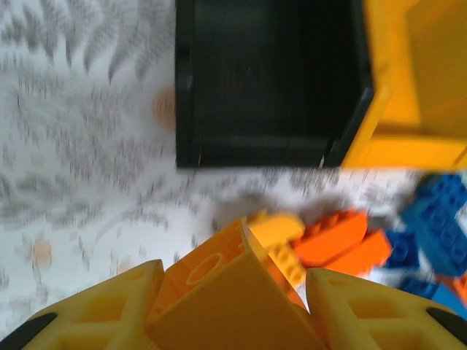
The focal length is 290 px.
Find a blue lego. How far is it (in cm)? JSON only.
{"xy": [404, 255], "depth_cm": 22.5}
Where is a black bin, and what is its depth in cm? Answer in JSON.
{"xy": [274, 84], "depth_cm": 24.5}
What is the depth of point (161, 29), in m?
0.23
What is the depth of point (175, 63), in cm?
15.0
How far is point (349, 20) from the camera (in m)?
0.18
